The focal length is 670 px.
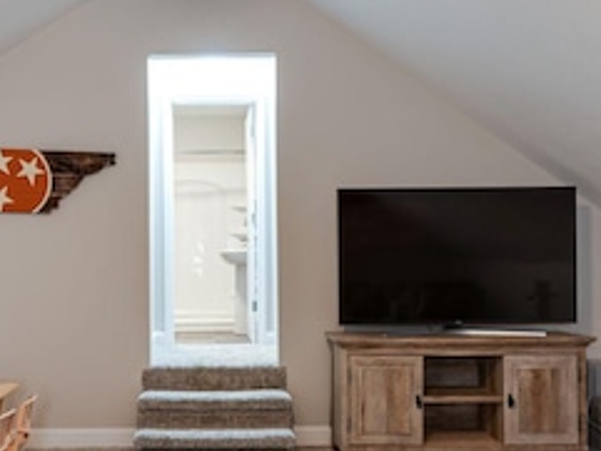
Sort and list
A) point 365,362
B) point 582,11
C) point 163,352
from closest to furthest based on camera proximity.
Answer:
point 582,11 < point 365,362 < point 163,352

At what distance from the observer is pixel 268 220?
15.7ft

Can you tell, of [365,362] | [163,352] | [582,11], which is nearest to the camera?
[582,11]

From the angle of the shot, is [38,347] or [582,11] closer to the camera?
[582,11]

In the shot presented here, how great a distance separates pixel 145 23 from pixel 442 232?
7.66ft

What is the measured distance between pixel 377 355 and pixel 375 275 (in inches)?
21.3

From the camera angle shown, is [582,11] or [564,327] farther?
[564,327]

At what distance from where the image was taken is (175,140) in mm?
6829

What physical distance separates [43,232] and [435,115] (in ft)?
8.78

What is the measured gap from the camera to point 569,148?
13.4ft

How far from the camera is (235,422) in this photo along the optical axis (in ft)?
13.2

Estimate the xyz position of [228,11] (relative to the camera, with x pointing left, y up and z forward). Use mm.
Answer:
(510, 1383, 4501)

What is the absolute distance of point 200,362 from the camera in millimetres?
4339

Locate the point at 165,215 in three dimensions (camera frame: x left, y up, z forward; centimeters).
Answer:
(103, 6, 489)

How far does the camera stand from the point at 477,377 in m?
4.38

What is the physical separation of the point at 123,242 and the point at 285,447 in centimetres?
164

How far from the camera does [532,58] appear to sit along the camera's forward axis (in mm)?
3476

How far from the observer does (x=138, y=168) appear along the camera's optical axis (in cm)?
427

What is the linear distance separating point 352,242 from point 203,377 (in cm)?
128

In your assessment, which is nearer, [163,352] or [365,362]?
[365,362]

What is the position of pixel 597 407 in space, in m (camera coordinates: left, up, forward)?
(-1.83, -1.17, 4.33)

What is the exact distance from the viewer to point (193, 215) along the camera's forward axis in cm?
683

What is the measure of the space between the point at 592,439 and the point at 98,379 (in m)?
3.18
